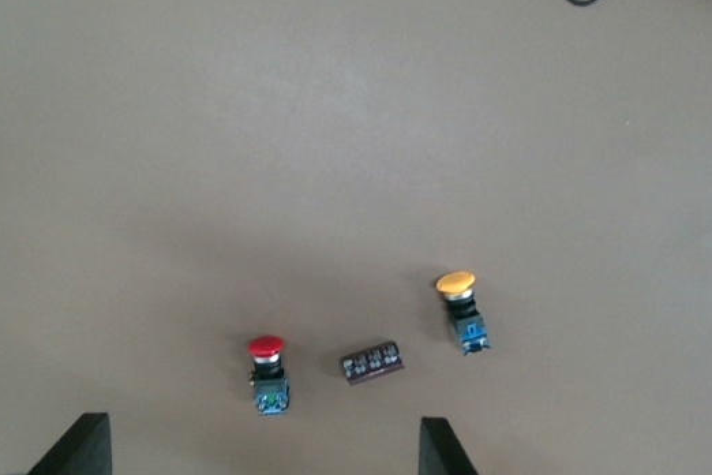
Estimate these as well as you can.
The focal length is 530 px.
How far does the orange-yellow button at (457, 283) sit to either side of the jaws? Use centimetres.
17.0 cm to the right
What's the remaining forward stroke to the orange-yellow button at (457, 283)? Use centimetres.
37.0 cm
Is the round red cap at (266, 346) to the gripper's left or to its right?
left
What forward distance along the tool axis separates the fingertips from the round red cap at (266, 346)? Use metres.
0.386 m
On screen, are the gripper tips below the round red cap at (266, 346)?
yes
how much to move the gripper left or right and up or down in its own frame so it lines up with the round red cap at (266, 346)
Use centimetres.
2.6 cm to the left, 9.9 cm down
